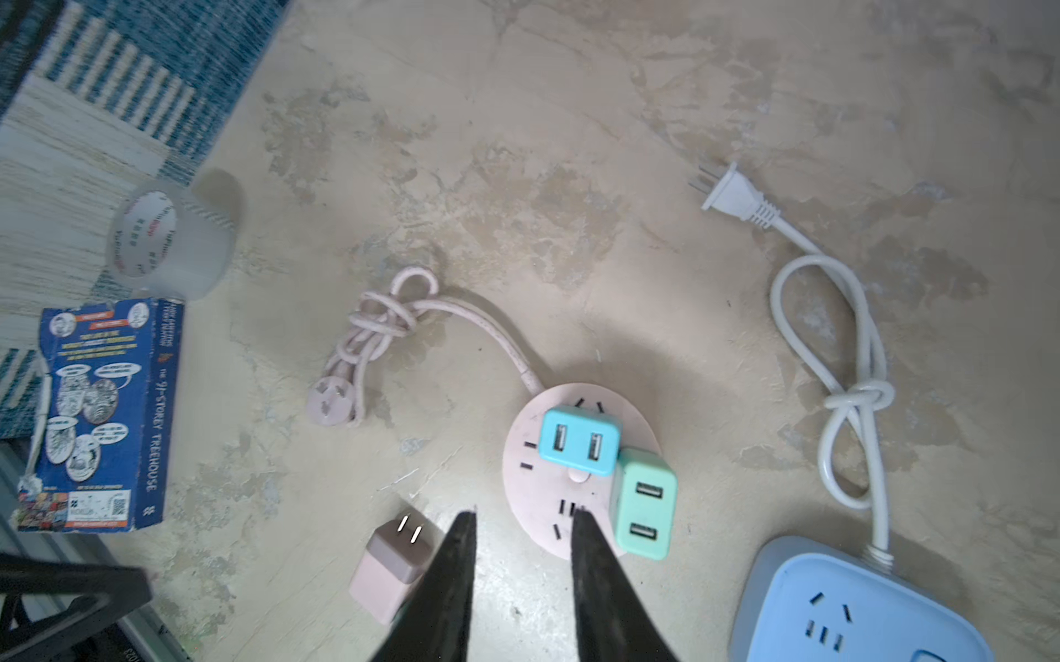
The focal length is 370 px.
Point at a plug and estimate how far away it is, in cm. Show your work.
Position in the image: (646, 481)
Opposite edges: (611, 499), (675, 508)
Span in the image = √((675 − 611)² + (508 − 499)²) = 65 px
True span ≈ 3.0 cm
Distance from the camera = focal length × true span / span in the image = 370 × 3.0 / 65 = 17.1 cm
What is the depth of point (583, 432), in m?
0.189
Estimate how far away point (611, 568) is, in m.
0.074
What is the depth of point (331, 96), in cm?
36.8
